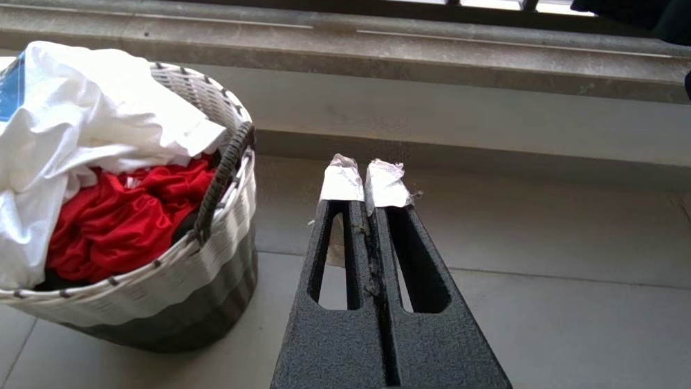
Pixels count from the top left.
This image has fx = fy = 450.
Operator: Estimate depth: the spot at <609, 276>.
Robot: 845 millimetres
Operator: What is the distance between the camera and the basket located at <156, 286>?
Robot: 455 millimetres
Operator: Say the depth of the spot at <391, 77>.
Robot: 775 millimetres
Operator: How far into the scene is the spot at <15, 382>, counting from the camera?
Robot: 670 millimetres
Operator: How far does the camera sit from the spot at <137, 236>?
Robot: 433 millimetres
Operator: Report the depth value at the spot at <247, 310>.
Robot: 766 millimetres
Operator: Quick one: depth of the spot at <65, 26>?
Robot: 768 millimetres
